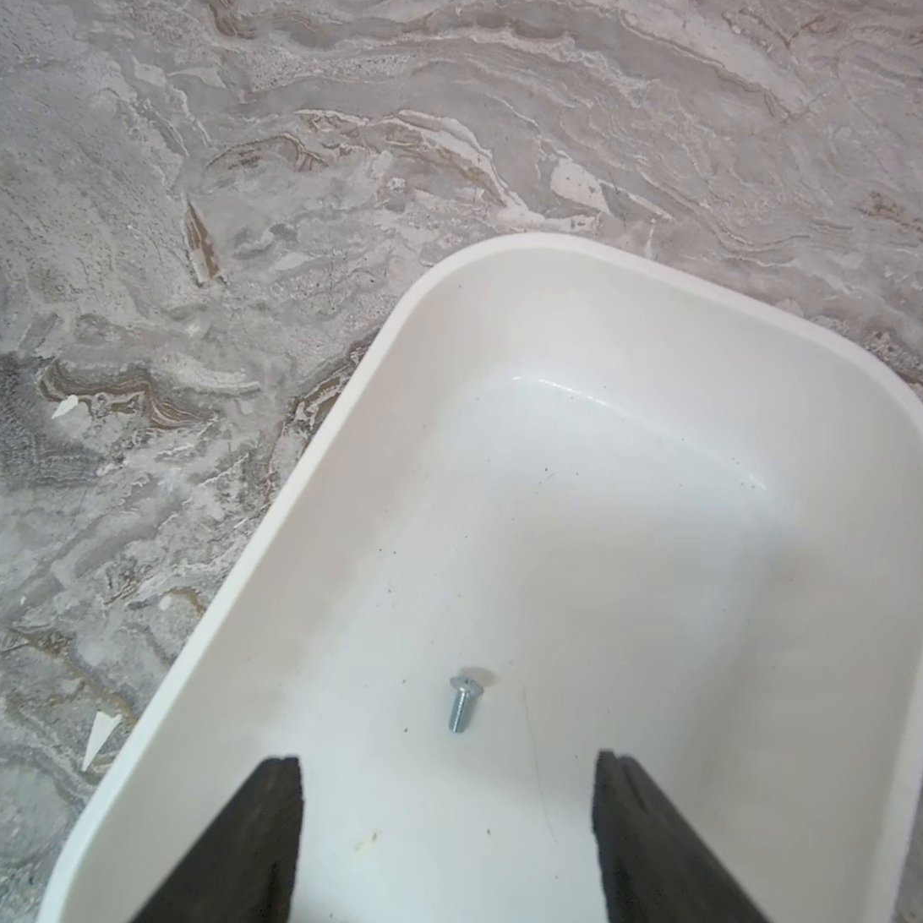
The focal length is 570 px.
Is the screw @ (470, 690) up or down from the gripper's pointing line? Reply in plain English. To aim directly at the screw @ (470, 690), the end effector must shift, in its own frame, down.
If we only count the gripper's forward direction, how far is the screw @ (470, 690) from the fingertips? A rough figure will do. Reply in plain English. Ignoring sideways offset, the screw @ (470, 690) is ahead of the fingertips along the gripper's pointing direction by 8 centimetres.
